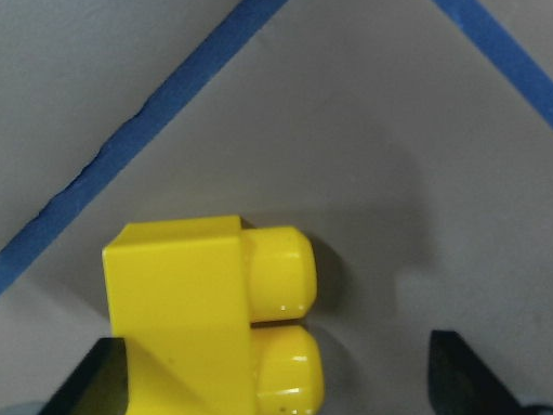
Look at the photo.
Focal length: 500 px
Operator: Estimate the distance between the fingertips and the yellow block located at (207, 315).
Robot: 1.4 in
